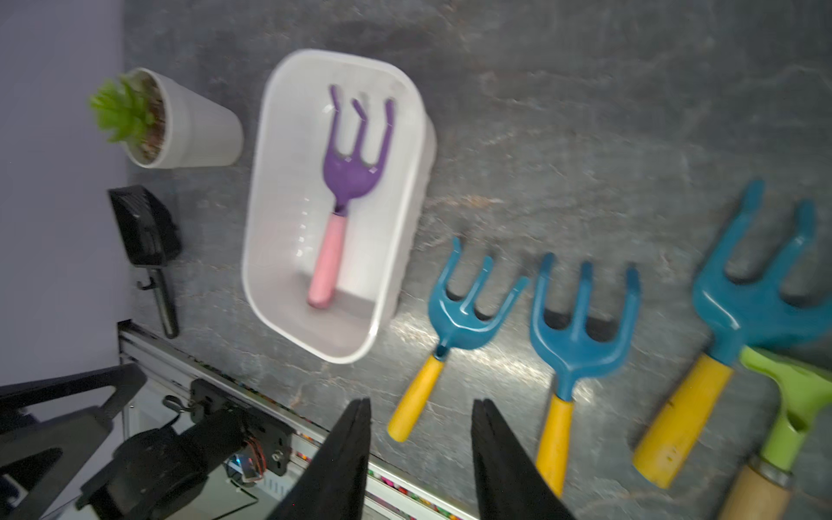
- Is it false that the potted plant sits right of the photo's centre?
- Yes
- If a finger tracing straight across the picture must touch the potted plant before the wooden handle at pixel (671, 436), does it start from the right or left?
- Left
